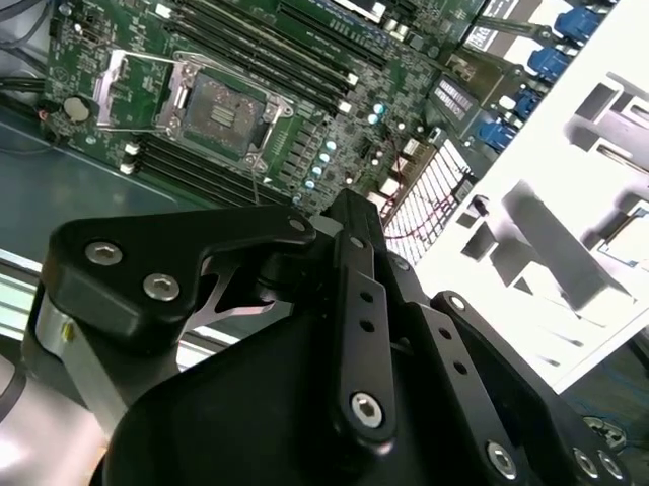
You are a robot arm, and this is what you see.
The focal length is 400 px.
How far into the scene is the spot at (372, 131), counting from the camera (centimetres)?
34.0 cm
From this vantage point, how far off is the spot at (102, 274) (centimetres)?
7.2 cm
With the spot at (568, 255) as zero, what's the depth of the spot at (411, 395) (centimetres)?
-23.1 cm
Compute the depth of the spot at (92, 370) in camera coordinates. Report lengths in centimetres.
7.1 cm
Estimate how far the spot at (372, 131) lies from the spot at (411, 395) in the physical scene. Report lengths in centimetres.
28.6 cm
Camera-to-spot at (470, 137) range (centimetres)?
23.0 cm
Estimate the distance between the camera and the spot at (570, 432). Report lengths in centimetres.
8.5 cm
